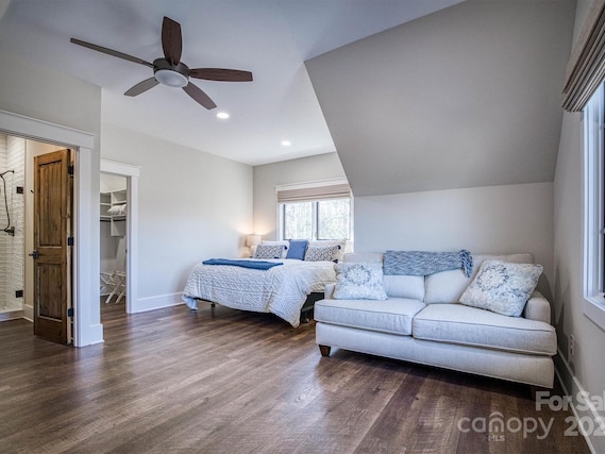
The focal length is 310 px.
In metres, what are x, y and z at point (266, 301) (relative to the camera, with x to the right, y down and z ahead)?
(-0.44, 0.91, 3.74)

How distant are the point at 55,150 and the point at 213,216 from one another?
101 inches

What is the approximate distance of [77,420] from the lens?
183 cm

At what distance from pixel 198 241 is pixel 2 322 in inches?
105

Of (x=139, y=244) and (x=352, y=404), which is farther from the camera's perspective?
(x=139, y=244)

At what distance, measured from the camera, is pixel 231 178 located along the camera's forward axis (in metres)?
6.07

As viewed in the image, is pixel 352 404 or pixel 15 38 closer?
pixel 352 404

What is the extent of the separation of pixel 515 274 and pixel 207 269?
11.9 ft

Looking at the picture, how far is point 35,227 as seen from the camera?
11.7ft

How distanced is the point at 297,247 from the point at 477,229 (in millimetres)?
2835

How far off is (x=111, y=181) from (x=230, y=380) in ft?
17.8

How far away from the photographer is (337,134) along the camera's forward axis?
327 cm

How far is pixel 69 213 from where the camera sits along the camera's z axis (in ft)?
10.4

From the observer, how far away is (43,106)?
2901 millimetres

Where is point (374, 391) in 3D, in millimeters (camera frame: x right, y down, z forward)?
(507, 1154, 2149)

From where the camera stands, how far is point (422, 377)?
7.76 ft

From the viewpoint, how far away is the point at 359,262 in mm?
3461

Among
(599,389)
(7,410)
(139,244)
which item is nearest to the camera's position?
(599,389)

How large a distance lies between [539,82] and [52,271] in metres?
4.84

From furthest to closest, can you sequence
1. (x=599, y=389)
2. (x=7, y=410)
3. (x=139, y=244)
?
(x=139, y=244) → (x=7, y=410) → (x=599, y=389)

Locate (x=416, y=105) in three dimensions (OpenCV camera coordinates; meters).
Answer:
(1.02, -1.08, 2.74)

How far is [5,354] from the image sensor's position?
288cm

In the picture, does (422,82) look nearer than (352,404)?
No
